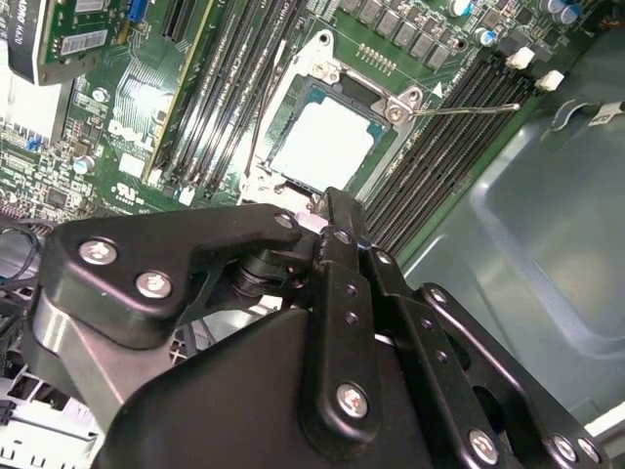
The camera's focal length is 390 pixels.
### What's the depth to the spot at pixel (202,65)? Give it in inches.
I'd say 8 in.

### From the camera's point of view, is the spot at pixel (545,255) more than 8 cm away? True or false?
true

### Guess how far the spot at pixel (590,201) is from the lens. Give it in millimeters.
Depth: 161 mm.

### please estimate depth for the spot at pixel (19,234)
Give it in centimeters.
Depth: 27 cm.

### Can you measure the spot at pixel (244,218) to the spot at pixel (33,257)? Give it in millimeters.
Around 235 mm, point to point.

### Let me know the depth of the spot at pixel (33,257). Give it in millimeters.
262 mm from the camera.

